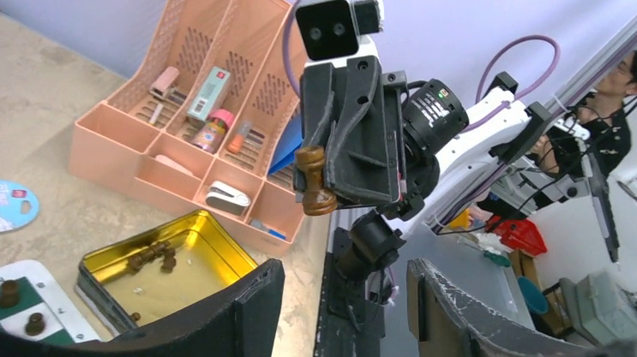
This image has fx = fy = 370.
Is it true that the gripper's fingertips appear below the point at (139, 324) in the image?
no
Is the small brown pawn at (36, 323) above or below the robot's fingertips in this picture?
below
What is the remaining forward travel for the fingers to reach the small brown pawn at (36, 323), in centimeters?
7.7
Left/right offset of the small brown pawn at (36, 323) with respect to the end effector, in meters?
left: 0.325
